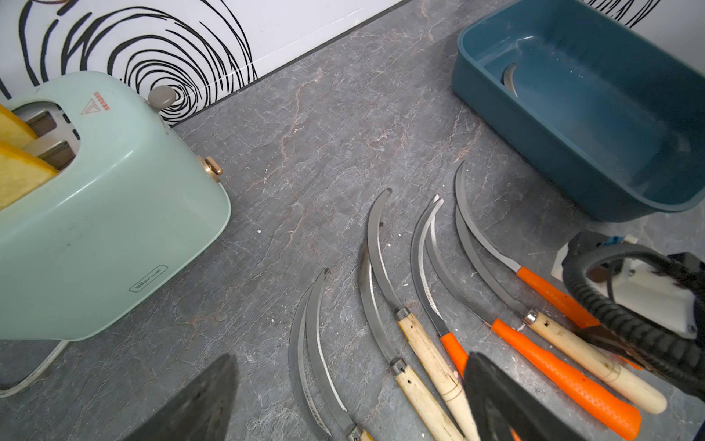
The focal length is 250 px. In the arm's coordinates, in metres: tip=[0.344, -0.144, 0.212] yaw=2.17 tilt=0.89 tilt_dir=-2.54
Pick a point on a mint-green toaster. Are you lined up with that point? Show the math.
Mint-green toaster: at (99, 236)
Where the gripper would land, going straight down: (350, 347)
Gap right in the picture ≈ -0.207 m
Gap up in the picture ≈ 0.081 m
Picture right, in the arm's axes = (cos(yaw), sin(yaw)) = (cos(2.17), sin(2.17)) = (-0.564, 0.826)
Picture up, in the arm's axes = (-sin(yaw), cos(yaw)) = (-0.826, -0.564)
Move = gap right · picture right + gap up · picture up = -0.207 · (-0.564, 0.826) + 0.081 · (-0.826, -0.564) = (0.050, -0.217) m
New position = tip + move = (0.344, -0.144) + (0.050, -0.217) = (0.394, -0.361) m
Length of the move = √(0.050² + (-0.217)²) = 0.223 m
Lined up (within 0.02 m)? 0.223 ≥ 0.02, so no
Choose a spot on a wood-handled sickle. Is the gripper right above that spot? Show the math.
Wood-handled sickle: at (446, 383)
Where the gripper would land, going straight down: (350, 347)
Gap right in the picture ≈ 0.098 m
Gap up in the picture ≈ -0.030 m
Picture right, in the arm's axes = (cos(yaw), sin(yaw)) = (cos(2.17), sin(2.17)) = (-0.564, 0.826)
Picture up, in the arm's axes = (-sin(yaw), cos(yaw)) = (-0.826, -0.564)
Move = gap right · picture right + gap up · picture up = 0.098 · (-0.564, 0.826) + (-0.030) · (-0.826, -0.564) = (-0.030, 0.098) m
New position = tip + move = (0.344, -0.144) + (-0.030, 0.098) = (0.314, -0.046) m
Length of the move = √((-0.030)² + 0.098²) = 0.102 m
Lined up (within 0.02 m)? 0.102 ≥ 0.02, so no
